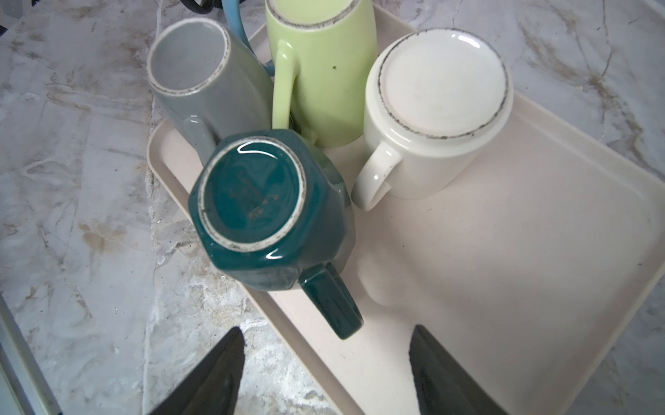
**How should I move — left/right, up/down — so the gripper aims at the teal mug at <271, 211>? Measure in centimeters.**
left by 2.3 / up by 4.4

**How far away from the fingertips is the tray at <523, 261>? Measure in centimeters. Number only.**
16.8

**What's the approach distance from the fingertips to the teal mug at <271, 211>? Measure in centimeters. Number only.**
2.0

